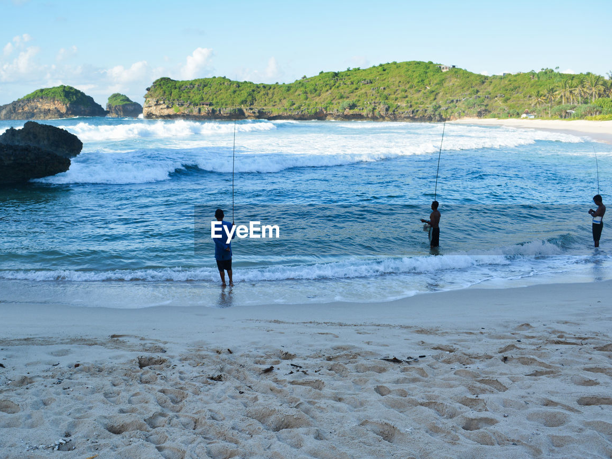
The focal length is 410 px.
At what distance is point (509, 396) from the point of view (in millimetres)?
3236

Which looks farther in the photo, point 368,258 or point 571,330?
point 368,258

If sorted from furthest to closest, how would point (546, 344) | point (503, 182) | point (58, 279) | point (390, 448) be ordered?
point (503, 182) → point (58, 279) → point (546, 344) → point (390, 448)

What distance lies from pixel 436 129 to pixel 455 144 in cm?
1836

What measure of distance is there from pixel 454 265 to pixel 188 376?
6.49 metres

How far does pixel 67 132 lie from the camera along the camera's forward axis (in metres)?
20.2

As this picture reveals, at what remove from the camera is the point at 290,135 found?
39194 millimetres

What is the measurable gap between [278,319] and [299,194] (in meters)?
10.7

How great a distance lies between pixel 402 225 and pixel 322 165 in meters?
12.0

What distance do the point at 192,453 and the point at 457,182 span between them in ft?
60.9

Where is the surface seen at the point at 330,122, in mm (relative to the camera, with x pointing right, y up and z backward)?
(4569, 20135, -77318)

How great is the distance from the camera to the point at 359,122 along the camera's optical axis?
7450 cm

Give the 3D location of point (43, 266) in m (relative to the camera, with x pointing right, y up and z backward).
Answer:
(-5.24, -0.73, -8.08)

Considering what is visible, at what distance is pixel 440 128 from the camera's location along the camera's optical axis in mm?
54313

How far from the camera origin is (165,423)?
2.88m

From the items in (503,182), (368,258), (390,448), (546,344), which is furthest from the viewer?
(503,182)

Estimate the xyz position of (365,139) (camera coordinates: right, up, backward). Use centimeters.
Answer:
(518, 783, -3601)

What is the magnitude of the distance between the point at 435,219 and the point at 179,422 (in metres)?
8.06

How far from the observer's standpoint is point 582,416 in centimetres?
291

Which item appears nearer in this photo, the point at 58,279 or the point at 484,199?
the point at 58,279

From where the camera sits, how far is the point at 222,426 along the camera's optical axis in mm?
2841

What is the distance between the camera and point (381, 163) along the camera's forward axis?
24.7m

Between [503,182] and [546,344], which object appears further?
[503,182]
